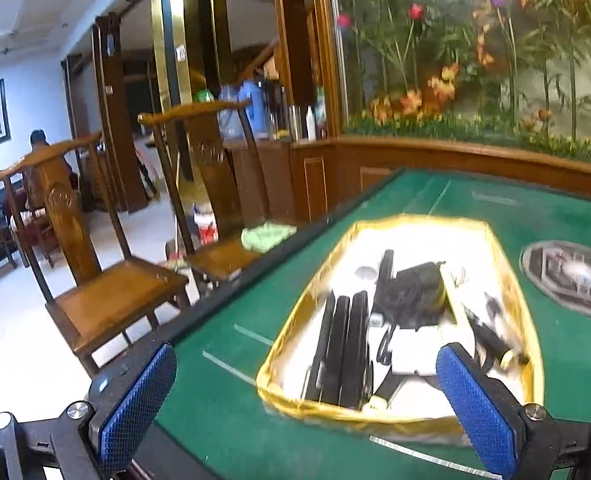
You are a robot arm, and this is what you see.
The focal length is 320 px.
1. Range to the surface at (326, 182)?
The depth is 165.1 cm.
2. Find a gold-edged tray. Give the pixel, then the depth in centimeters.
(534, 349), 15.8 cm
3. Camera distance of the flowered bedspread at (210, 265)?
I can't see the flowered bedspread here.
4. Estimate the camera's range to the surface at (126, 28).
283.3 cm or so.
